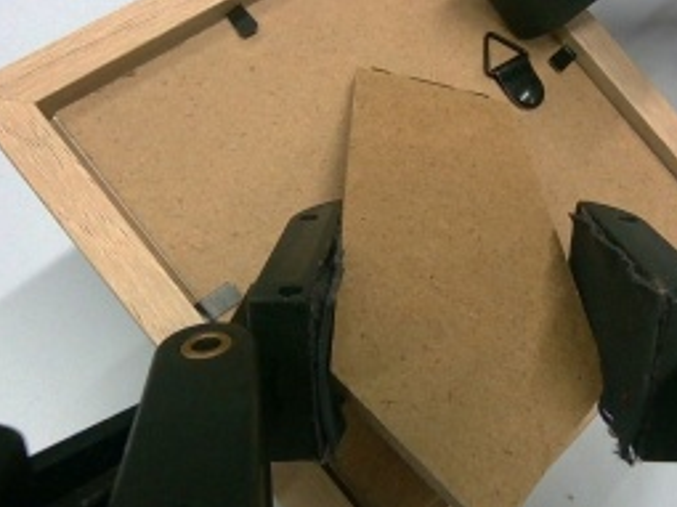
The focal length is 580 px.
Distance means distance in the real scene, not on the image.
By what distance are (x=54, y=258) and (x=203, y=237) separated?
9.8 centimetres

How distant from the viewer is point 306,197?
0.348ft

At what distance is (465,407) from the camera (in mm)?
68

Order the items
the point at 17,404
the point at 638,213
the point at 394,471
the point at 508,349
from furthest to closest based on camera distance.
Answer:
the point at 17,404 > the point at 638,213 > the point at 394,471 > the point at 508,349

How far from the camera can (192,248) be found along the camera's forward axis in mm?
103

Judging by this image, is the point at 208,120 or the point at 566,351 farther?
the point at 208,120

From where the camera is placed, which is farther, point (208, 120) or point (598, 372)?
point (208, 120)

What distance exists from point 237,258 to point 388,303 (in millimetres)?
36

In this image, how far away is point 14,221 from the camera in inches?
7.53

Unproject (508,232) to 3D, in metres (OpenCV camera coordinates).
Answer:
(0.027, -0.003, 0.088)

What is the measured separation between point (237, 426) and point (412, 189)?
51mm

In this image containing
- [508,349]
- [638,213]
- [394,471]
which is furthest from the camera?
[638,213]

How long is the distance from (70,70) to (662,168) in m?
0.127

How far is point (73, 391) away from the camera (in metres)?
0.157

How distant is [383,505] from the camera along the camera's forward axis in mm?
95

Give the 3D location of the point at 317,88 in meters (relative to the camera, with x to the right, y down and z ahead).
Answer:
(-0.004, -0.032, 0.113)

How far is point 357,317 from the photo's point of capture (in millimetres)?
75

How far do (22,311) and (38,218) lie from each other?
33mm

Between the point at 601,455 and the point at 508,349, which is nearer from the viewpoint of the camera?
the point at 508,349

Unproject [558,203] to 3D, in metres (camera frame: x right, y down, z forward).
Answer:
(0.049, -0.011, 0.122)

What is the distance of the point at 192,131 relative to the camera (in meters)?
0.107

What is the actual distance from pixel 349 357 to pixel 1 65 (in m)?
0.227

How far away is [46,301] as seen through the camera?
0.173 metres
